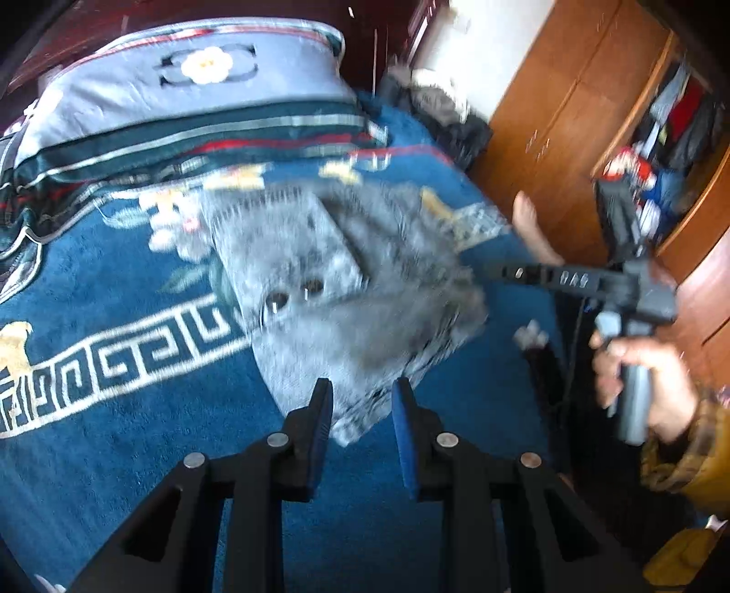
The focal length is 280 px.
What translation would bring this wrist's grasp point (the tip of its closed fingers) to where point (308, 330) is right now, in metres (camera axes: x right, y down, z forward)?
(-0.029, -0.025, 0.022)

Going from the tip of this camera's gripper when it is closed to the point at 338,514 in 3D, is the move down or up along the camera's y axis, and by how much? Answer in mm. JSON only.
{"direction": "down", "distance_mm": 103}

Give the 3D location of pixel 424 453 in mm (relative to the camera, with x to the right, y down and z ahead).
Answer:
(18, 40, 72)

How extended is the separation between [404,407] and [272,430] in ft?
0.42

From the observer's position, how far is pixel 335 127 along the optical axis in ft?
1.29

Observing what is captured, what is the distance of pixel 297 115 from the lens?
0.36 metres

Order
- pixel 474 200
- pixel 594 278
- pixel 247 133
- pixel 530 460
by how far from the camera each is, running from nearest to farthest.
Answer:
pixel 530 460, pixel 594 278, pixel 247 133, pixel 474 200

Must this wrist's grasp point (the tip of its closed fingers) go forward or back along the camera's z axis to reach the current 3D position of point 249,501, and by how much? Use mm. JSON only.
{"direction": "back", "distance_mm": 80}

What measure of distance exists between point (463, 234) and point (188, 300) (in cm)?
36.9

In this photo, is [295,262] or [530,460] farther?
[295,262]

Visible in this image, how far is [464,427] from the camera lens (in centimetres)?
22.3

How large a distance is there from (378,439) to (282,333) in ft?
0.36

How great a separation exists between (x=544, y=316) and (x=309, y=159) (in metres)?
0.43

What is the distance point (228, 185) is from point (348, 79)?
52.2cm

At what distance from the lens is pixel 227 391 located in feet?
0.61

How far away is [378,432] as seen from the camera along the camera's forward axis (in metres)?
0.20

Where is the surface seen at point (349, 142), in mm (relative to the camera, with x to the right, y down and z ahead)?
(-19, -291, 413)

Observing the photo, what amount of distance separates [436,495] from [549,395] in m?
0.31

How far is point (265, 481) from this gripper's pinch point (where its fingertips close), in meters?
0.08

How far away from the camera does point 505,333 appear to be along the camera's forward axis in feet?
1.00

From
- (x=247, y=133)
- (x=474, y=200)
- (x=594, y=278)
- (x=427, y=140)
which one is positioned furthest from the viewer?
(x=427, y=140)

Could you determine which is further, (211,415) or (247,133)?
(247,133)

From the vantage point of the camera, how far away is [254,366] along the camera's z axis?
204 millimetres

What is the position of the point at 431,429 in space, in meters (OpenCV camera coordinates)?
(0.023, 0.037, 0.082)

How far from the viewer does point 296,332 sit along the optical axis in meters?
0.15

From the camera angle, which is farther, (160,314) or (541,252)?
(541,252)

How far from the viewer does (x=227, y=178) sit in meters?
0.31
